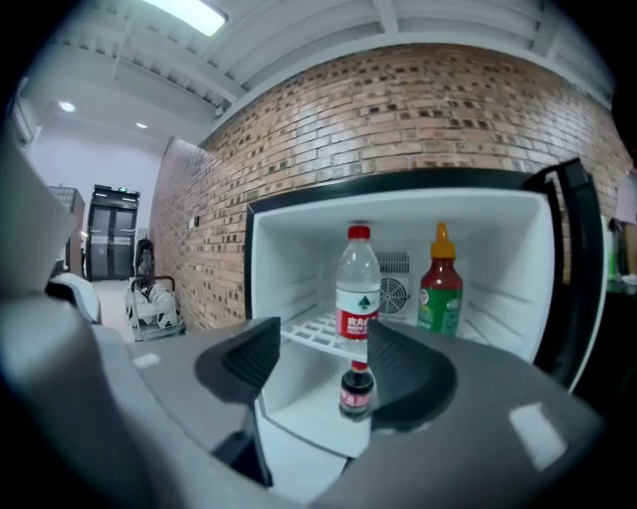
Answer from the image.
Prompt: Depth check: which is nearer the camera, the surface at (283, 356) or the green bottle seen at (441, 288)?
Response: The green bottle seen at (441, 288).

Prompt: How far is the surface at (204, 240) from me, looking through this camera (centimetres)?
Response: 108.4 centimetres.

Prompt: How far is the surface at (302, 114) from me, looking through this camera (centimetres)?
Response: 67.3 centimetres.

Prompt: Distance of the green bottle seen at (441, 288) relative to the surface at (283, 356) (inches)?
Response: 11.7 inches.

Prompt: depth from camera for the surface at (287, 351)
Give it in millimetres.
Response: 271 millimetres.

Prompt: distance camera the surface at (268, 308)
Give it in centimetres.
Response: 23.7 centimetres.

